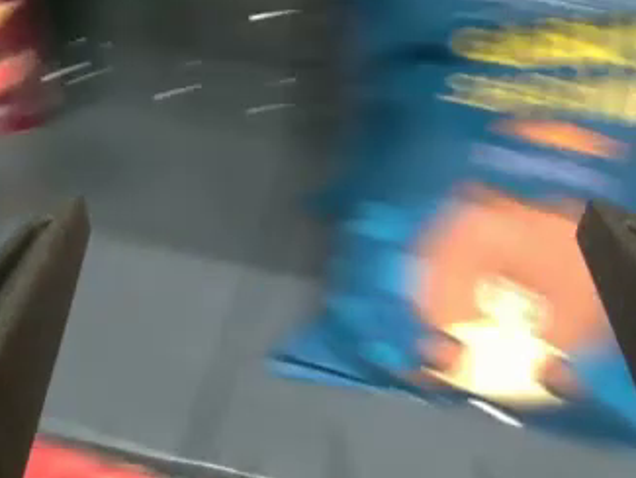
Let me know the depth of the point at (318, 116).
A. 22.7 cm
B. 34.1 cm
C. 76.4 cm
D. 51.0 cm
D
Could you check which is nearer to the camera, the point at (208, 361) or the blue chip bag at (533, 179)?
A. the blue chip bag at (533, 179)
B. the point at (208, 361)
A
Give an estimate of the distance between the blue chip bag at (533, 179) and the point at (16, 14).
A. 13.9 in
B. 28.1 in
A
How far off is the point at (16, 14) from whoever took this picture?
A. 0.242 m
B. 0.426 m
B
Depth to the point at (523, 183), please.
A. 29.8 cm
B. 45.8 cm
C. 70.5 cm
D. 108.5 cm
A
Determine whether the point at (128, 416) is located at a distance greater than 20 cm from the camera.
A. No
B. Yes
B
